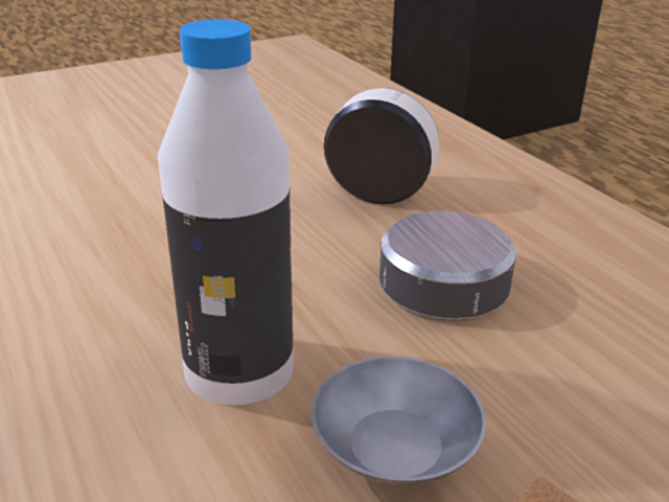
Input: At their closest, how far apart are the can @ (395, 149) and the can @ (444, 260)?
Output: About 5.5 cm.
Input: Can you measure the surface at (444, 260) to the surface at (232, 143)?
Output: About 17.7 cm.
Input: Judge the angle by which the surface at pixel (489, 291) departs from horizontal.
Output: About 90°.
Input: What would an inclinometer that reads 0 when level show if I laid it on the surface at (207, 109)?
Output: About 65°.
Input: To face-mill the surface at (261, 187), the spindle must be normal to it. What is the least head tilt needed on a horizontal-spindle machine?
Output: About 0°.
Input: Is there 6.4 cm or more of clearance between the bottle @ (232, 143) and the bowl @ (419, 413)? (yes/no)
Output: No.
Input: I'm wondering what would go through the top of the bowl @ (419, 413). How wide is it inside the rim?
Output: About 7.9 cm.
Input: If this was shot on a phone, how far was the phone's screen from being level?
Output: About 58°.
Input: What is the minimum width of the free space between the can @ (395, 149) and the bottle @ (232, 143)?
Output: About 17.9 cm.
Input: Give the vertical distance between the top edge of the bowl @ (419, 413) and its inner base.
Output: About 2.0 cm.
